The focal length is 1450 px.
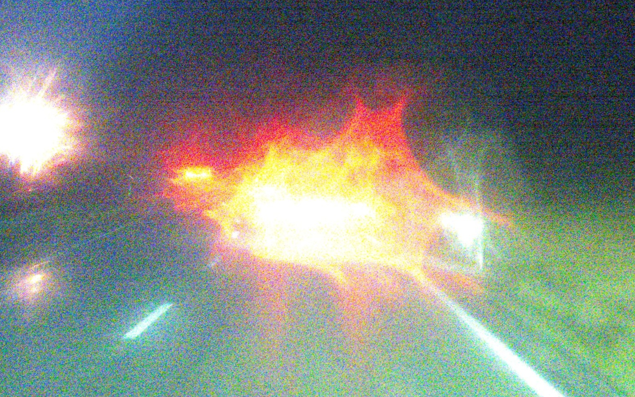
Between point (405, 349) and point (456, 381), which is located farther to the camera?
point (405, 349)

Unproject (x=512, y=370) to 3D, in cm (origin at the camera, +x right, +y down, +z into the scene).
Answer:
(171, 149, 1269)

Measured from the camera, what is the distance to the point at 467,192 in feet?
82.8

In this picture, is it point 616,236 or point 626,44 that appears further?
point 626,44

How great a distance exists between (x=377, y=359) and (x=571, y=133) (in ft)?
79.2

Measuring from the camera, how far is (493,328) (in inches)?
597

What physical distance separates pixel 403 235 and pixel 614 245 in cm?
611

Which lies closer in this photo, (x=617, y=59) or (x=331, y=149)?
(x=331, y=149)

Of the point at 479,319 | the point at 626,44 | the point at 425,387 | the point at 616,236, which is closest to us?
the point at 425,387

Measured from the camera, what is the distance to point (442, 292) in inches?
799

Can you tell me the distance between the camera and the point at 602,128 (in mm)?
35798

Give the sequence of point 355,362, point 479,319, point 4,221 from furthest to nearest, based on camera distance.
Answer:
1. point 4,221
2. point 479,319
3. point 355,362

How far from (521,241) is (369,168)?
3358 mm

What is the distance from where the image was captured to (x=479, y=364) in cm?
1226

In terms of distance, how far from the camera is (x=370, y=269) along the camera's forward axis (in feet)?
87.3

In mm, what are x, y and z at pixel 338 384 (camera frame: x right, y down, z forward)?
(155, 1390, 10940)

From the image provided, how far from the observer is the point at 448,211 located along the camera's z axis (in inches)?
1000

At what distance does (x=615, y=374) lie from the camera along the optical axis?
10.6 meters

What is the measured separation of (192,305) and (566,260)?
6910 mm

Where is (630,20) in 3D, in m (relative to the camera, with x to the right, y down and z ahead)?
(6.81, -3.85, 31.60)

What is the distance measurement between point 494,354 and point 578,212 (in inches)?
560

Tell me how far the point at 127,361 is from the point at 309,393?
2314 mm

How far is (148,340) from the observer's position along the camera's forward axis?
14491 millimetres
